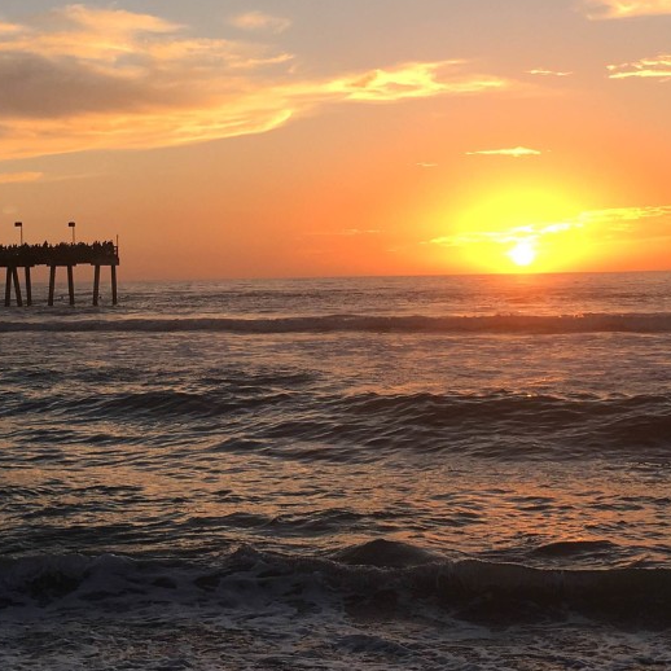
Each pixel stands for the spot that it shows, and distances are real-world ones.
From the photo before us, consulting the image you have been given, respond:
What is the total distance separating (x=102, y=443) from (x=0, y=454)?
179 cm

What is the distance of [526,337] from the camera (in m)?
42.3

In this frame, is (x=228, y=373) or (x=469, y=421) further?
(x=228, y=373)

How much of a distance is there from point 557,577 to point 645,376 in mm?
17314

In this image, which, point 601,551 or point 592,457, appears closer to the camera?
point 601,551

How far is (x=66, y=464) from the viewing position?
16154 millimetres

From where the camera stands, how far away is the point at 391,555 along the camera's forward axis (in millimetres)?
10411

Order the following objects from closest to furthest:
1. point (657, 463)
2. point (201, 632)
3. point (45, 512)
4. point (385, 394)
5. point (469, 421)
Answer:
1. point (201, 632)
2. point (45, 512)
3. point (657, 463)
4. point (469, 421)
5. point (385, 394)

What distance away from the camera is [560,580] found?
9.51 m

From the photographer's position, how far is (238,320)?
55.8m

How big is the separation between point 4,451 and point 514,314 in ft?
162

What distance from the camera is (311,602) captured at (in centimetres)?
938

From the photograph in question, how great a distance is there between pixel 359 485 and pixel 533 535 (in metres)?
3.52

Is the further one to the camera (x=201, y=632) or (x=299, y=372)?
(x=299, y=372)

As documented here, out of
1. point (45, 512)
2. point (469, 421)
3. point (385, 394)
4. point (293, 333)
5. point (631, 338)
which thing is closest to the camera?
point (45, 512)

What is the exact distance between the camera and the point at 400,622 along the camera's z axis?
8.85 meters

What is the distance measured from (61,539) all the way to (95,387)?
1473 centimetres

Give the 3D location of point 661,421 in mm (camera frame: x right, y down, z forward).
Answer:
(5604, 1462, 18352)

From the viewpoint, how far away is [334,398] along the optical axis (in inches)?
901

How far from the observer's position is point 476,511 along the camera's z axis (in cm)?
1269

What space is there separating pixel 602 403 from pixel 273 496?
354 inches

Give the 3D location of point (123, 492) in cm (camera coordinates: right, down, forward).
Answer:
(-279, 206, 1400)

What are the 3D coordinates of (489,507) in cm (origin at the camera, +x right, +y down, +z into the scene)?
(184, 204, 1288)
